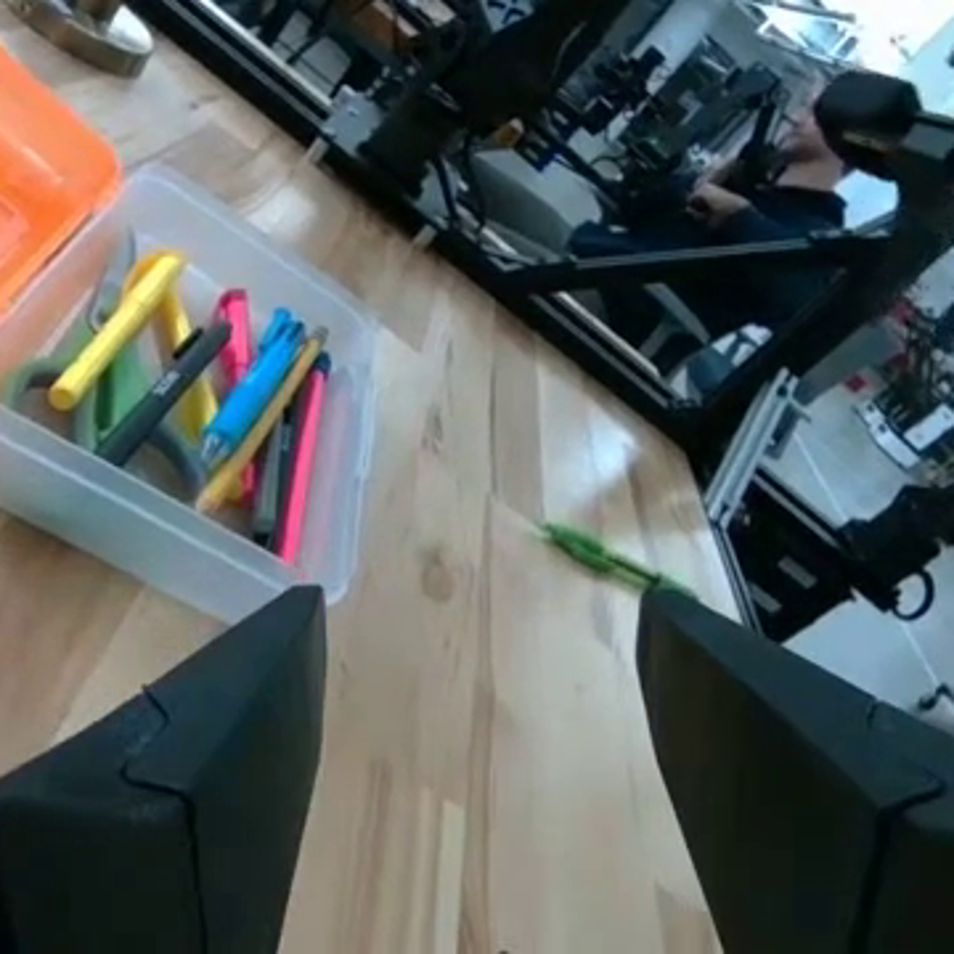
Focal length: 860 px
> Camera's-eye view: which sideways move, left or right, would risk hitting the blue pen located at x=279, y=348?
Left
> If this image is rotated 90 degrees counterclockwise, would the blue pen located at x=279, y=348 end up below or above the gripper?
Below
